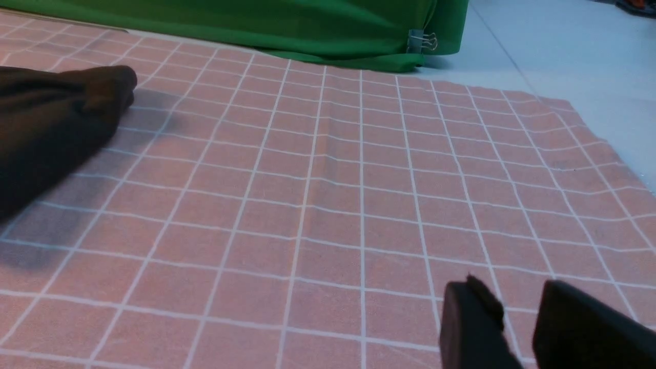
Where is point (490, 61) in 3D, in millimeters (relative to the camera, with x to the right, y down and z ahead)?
(241, -207, 734)

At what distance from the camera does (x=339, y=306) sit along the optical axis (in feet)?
0.980

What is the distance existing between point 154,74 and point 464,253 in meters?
0.398

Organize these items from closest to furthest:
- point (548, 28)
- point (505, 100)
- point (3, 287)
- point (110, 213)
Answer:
1. point (3, 287)
2. point (110, 213)
3. point (505, 100)
4. point (548, 28)

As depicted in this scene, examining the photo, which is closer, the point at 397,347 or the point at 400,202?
the point at 397,347

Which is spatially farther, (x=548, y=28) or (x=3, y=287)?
(x=548, y=28)

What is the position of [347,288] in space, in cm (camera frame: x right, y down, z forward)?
(0.7, 6.4, 31.2)

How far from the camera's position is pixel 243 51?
24.67 inches

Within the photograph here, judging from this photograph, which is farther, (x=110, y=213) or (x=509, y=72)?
(x=509, y=72)

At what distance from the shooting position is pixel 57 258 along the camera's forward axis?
29.9 cm

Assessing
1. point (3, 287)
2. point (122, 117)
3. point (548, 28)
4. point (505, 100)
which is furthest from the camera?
point (548, 28)

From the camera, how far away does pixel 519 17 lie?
0.999 m

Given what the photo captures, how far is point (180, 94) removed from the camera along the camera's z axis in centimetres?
50.4

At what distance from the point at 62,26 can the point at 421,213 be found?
0.531m

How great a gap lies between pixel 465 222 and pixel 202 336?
0.227 metres

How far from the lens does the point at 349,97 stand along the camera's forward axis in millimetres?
556

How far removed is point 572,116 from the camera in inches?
23.36

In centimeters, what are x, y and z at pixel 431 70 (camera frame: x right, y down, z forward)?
(13.5, -17.6, 66.9)

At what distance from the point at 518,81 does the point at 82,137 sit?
0.572 metres

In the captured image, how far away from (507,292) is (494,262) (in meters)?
0.030

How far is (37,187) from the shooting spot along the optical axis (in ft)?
1.098

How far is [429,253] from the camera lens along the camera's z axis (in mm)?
351

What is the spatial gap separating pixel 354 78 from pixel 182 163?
0.284 meters
